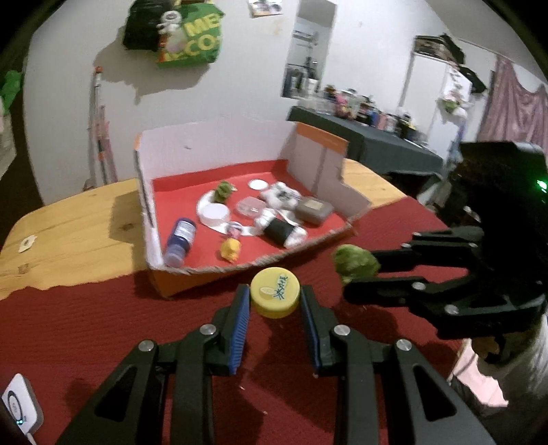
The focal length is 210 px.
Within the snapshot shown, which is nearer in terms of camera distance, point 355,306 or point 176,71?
point 355,306

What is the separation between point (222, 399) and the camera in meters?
0.13

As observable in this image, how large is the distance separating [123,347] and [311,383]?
17.6 centimetres

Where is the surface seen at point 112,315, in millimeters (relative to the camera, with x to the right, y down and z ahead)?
(-166, 80, 160)

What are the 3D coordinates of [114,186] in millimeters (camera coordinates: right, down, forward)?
(-329, -107, 336)

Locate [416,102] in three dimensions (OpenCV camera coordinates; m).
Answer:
(1.391, -1.323, 1.368)

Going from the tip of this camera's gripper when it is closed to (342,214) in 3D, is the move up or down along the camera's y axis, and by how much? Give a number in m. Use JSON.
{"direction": "up", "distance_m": 0.075}

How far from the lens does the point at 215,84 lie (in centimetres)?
97.9

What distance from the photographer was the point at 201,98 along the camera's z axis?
1008 mm

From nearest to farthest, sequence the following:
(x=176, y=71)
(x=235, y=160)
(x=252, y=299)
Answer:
1. (x=252, y=299)
2. (x=235, y=160)
3. (x=176, y=71)

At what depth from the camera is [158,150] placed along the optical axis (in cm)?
27.2

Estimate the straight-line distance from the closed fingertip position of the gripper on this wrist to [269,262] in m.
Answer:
0.06

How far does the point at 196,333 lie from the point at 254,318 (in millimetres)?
124

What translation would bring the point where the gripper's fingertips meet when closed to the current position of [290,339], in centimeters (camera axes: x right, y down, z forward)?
(1.6, 6.0, 5.0)

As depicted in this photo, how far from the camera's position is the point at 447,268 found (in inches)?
11.30

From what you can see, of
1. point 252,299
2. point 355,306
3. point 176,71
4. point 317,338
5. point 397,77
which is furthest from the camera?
point 397,77

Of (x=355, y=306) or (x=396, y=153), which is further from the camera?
(x=396, y=153)

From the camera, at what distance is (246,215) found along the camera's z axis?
0.29 metres

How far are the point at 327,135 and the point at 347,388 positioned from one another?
1.144 ft

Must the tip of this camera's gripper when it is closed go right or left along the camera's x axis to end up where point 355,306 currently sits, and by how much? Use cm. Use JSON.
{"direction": "right", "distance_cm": 9.3}

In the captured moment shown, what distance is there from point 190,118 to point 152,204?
1.08 meters

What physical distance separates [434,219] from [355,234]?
0.29 meters

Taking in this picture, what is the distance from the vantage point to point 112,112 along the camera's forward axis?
0.79 m

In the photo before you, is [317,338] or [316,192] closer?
[317,338]

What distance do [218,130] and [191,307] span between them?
0.28 metres

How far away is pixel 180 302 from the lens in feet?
0.63

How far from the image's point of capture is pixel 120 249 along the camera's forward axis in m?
0.23
